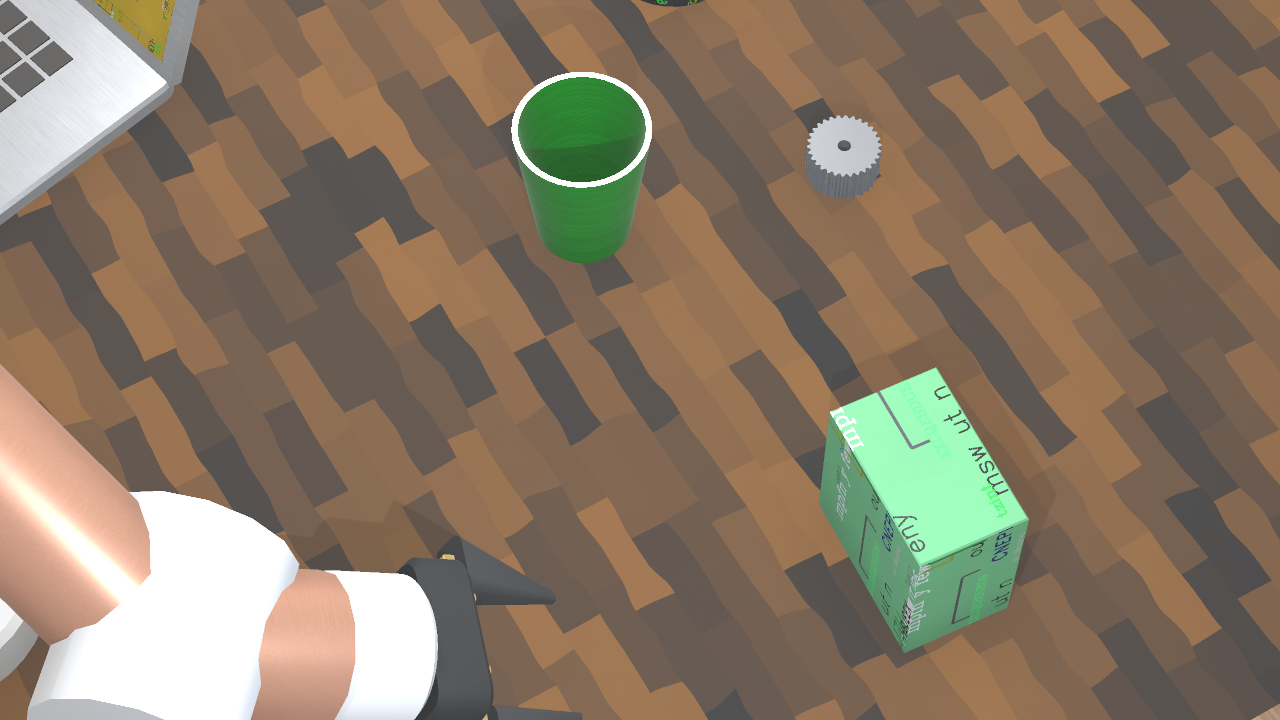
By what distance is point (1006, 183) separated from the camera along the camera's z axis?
157.3 centimetres

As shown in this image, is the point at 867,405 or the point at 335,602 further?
the point at 867,405

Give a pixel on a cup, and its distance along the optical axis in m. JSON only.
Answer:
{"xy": [582, 148], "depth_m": 1.545}

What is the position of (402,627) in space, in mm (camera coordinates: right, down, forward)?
(-98, 111, 1257)

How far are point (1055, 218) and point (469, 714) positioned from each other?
0.464 meters

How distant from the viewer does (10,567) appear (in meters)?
1.192

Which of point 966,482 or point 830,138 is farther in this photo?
point 830,138

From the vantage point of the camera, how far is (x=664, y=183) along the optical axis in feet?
5.160

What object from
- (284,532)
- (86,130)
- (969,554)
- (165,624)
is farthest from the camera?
(86,130)

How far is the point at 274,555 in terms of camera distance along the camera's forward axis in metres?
1.229

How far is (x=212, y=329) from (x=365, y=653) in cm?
32.9

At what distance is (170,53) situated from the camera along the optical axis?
62.13 inches

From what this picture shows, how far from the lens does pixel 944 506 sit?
1373 millimetres

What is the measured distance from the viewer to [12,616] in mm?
1406

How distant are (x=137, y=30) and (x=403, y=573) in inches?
16.73

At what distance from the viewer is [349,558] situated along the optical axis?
1462mm

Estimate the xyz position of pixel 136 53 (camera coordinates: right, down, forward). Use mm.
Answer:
(-265, -161, 1598)

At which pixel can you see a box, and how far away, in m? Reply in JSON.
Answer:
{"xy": [921, 509], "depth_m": 1.372}

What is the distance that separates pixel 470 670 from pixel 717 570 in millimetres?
217
